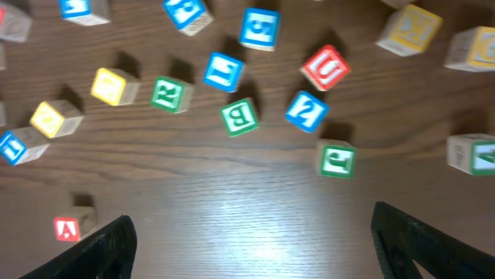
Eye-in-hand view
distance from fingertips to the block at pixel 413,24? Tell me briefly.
8.7 inches in a straight line.

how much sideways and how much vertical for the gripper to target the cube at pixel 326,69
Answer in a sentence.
Move 2.8 inches right and 1.3 inches up.

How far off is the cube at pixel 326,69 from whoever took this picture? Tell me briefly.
8.8 inches, roughly.

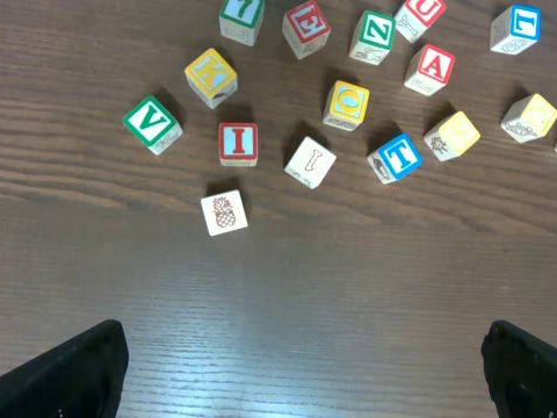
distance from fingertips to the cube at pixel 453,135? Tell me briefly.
11.2 inches in a straight line.

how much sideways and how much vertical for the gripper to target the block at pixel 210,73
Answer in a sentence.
Move 2.8 inches left and 1.5 inches up.

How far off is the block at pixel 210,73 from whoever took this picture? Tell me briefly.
11.7 inches, roughly.

